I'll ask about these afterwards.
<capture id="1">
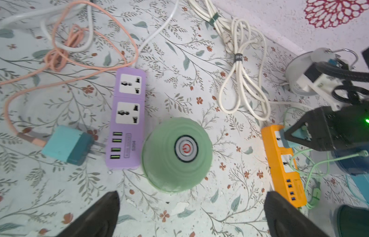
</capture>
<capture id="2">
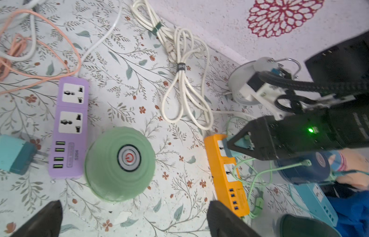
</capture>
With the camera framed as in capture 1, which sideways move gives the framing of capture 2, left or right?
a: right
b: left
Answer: a
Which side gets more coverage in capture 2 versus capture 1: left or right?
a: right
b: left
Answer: a
